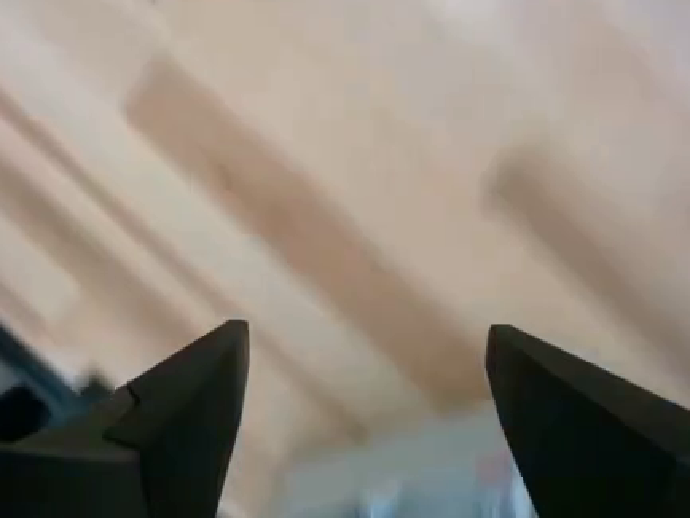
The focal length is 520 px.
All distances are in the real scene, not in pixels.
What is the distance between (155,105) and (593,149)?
8.19 inches

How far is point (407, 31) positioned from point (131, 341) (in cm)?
21.7

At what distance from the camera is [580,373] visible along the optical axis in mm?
81

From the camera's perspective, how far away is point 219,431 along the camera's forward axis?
84 mm

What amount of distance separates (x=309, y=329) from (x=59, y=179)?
15.6 cm

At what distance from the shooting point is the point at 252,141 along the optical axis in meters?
0.251

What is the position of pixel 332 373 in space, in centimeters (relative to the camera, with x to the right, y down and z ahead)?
(-0.7, 6.1, 27.6)

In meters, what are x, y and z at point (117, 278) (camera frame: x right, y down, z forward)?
(-0.125, 0.010, 0.277)

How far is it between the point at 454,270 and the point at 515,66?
0.096 meters

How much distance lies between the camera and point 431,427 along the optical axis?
0.906 ft

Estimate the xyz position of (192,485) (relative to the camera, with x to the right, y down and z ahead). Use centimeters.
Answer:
(-2.2, 3.2, 7.2)

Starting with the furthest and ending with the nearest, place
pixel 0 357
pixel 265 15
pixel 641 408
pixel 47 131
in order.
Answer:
pixel 0 357 → pixel 47 131 → pixel 265 15 → pixel 641 408

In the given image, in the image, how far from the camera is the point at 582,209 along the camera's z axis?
0.241 metres

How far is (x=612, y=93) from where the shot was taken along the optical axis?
0.749 feet

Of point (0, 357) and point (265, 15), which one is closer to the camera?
point (265, 15)

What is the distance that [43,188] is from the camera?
27.0cm

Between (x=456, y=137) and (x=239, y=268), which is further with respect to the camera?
(x=239, y=268)

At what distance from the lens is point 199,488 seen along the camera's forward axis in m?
0.075

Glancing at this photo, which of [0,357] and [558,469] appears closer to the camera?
[558,469]

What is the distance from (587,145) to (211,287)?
19.4cm

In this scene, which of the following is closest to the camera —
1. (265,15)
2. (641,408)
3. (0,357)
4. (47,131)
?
(641,408)

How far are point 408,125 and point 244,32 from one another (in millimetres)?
89

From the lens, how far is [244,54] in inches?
9.53
